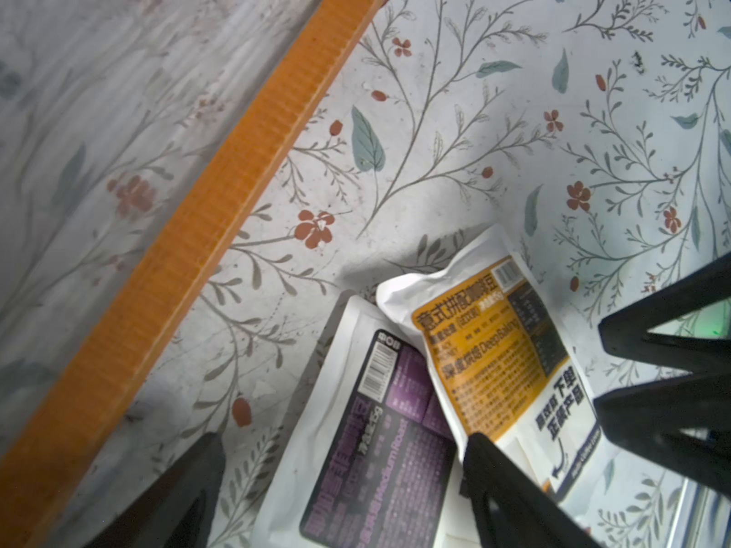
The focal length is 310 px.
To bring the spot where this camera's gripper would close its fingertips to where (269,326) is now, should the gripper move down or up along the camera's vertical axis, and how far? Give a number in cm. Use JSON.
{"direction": "up", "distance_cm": 2.9}

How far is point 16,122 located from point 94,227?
47 millimetres

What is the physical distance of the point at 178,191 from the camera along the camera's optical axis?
123 mm

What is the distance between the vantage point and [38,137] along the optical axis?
0.356 feet

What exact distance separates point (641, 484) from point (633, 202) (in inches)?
6.11

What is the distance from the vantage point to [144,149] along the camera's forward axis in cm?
12.0

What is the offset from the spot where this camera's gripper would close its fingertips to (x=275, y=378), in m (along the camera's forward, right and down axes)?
(0.032, -0.031, -0.009)

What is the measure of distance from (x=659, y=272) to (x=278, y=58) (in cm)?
25.4

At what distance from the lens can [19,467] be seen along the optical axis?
8.0 centimetres

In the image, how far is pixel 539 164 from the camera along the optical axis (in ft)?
0.624

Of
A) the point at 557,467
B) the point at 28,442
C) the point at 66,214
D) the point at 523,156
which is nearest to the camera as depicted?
the point at 28,442

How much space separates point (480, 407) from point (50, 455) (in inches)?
5.70

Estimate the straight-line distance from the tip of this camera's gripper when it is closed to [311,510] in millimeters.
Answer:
51

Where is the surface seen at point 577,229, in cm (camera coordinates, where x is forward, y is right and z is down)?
(19.3, 12.4, -2.5)

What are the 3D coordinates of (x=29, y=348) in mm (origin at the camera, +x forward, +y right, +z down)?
(100, -121, 25)

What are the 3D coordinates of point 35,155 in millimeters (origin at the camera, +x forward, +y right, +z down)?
(108, -127, -43)

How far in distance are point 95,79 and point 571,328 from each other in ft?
0.843

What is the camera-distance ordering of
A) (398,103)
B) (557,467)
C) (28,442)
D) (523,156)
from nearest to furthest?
(28,442) → (557,467) → (398,103) → (523,156)

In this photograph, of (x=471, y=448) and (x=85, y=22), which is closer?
(x=471, y=448)

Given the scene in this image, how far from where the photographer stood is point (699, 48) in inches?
10.09

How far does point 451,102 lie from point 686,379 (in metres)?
0.150

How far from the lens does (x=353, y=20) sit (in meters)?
0.133

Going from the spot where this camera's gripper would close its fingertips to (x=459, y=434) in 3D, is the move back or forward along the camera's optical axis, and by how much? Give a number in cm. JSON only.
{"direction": "forward", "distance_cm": 2.7}

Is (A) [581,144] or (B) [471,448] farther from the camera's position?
(A) [581,144]

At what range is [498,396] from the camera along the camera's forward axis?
0.435 feet

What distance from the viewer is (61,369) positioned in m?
0.103
